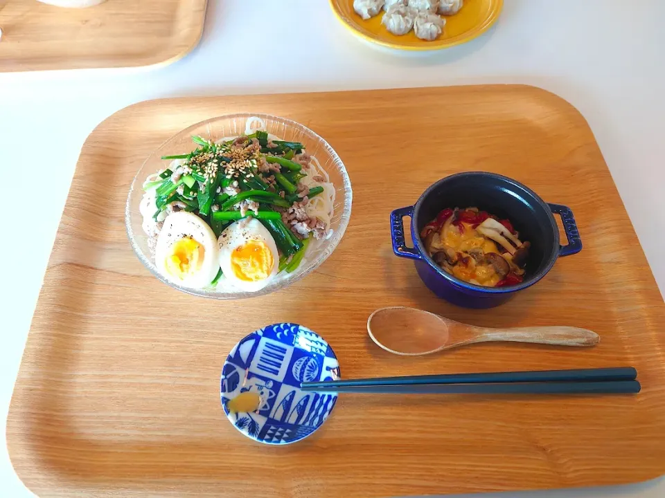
1. Tell me the depth offset from the blue and white patterned dish seen at 279,382 to the glass bowl seen at 237,129. Report lengths in mm.
101
2. Determine whether the wooden spoon is positioned at a distance of less than 200 millimetres from the camera. Return a boolean.
false
3. Distance, the black chopstick seen at 488,389 to the blue and white patterned dish seen at 279,382 (mm)?
138
4. Tell me how far into the scene the halved boiled egg seen at 187,251 sits, measured from the camera. Report lengths in mm.
413
5. distance the halved boiled egg seen at 187,251 and the wooden spoon seen at 456,333
Report lengths in mm.
197
